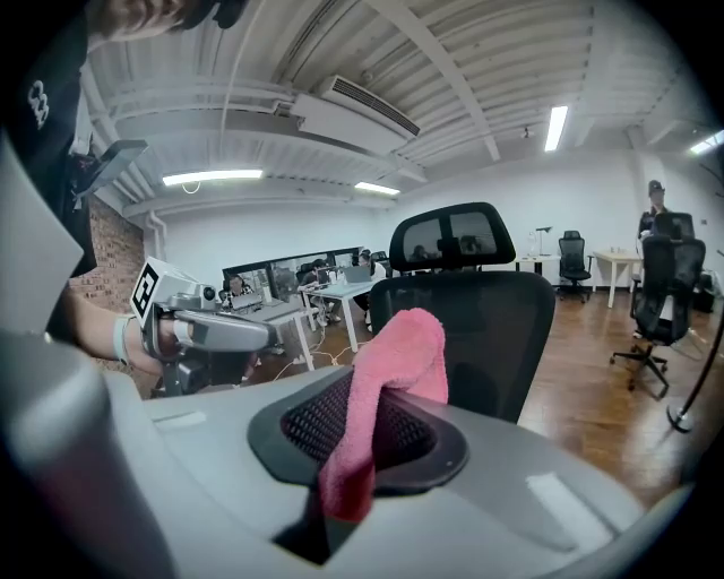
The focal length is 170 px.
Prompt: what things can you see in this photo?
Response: there's a cloth, some office chairs, desks, a few people, ceiling lights, an air conditioning unit and a brick wall.

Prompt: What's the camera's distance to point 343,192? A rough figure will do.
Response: 12 ft

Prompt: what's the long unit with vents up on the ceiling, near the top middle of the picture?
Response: an air conditioner

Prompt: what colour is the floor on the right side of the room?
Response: the floor is brown.

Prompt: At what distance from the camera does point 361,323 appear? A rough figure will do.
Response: 9 ft

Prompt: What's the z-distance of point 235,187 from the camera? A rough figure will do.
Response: 7 ft

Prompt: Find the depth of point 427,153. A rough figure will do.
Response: 9 ft

